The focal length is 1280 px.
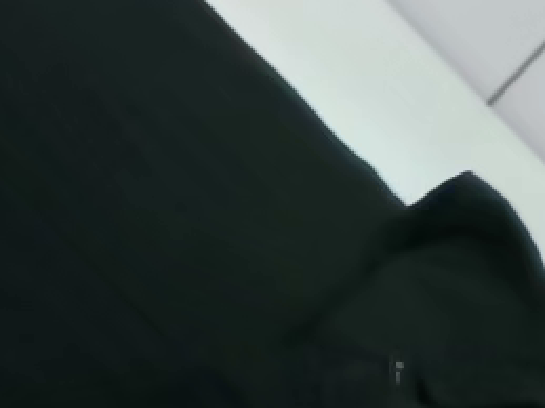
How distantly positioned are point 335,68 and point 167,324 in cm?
38.0

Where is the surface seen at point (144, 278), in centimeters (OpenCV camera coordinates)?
(-4.1, 2.4, 41.0)

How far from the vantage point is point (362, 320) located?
46.9 cm

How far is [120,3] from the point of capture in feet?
1.854

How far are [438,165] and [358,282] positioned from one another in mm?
262

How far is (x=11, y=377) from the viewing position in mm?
337

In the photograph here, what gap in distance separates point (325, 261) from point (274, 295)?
52mm

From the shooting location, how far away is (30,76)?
461 millimetres

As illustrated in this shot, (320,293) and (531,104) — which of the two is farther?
(531,104)

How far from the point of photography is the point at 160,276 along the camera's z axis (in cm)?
41.7

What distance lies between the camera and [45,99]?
1.497ft

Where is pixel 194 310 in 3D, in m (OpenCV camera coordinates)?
(-0.025, 0.034, 0.414)

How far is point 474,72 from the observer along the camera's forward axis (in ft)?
3.139

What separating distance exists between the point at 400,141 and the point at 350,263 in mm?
229

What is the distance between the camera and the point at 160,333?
0.392 meters

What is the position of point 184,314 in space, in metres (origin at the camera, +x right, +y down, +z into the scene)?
(-0.028, 0.035, 0.407)

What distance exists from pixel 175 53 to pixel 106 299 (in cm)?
19.6

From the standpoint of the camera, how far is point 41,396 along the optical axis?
33.9 cm

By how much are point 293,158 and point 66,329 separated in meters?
0.210
